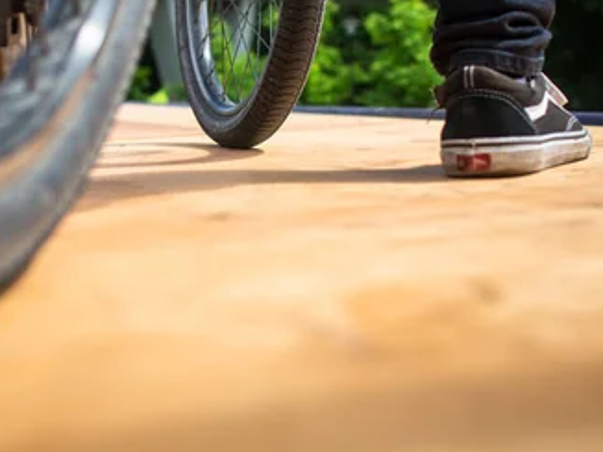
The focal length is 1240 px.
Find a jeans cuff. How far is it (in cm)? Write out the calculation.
Position in the image: (494, 62)
Edges: (441, 65), (544, 63)
Apparent size = √((544 - 441)² + (65 - 63)²) = 103 px
Physical size ≈ 10.6 cm
Distance = focal length × physical size / apparent size = 1240 × 10.6 / 103 = 127.6 cm
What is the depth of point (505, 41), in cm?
127.6
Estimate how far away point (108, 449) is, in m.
0.632
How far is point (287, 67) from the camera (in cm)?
148.4
